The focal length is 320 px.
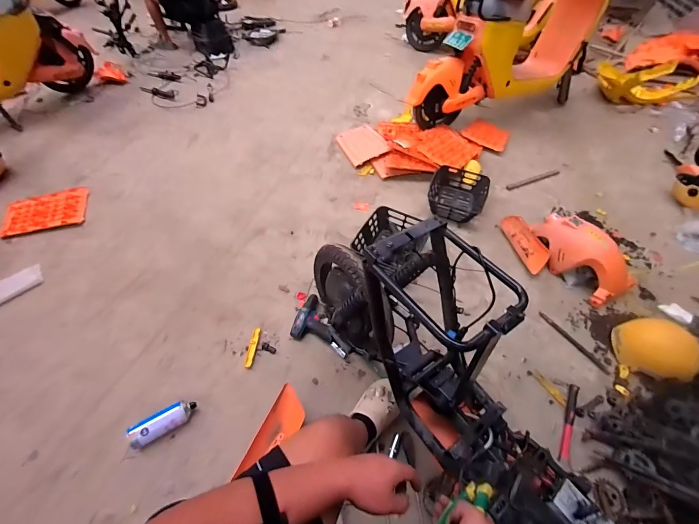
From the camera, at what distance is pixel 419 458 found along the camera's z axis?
1008mm

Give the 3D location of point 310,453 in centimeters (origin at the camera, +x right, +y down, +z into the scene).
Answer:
(-6.2, 30.3, 51.2)

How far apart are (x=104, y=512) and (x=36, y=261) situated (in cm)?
103.8

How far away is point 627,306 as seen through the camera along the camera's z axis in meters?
1.480

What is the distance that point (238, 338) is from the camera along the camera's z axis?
1.209 meters

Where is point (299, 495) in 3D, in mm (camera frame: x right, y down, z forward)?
(-63, 295, 409)

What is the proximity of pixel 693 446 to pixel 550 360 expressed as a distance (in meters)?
0.441

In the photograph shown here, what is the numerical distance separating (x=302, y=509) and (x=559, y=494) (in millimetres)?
627

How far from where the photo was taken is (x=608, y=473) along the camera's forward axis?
3.417ft

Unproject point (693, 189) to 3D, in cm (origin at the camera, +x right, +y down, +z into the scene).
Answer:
(206.3, -43.6, 194.4)

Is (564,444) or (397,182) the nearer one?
(564,444)

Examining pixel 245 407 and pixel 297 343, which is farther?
pixel 297 343

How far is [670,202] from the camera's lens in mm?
2047

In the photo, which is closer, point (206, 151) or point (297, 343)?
point (297, 343)

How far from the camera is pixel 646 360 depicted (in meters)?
1.250

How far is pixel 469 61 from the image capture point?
199.4 centimetres

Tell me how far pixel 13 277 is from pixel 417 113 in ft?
7.379

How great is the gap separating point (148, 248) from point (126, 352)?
519 millimetres

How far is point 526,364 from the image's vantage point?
48.20 inches

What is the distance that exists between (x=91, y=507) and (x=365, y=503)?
931mm

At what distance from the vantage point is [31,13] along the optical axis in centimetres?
185.3

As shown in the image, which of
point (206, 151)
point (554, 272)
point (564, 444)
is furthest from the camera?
point (206, 151)

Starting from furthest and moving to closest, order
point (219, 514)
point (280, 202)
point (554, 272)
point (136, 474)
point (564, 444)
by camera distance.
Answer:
point (280, 202) > point (554, 272) > point (564, 444) > point (136, 474) > point (219, 514)
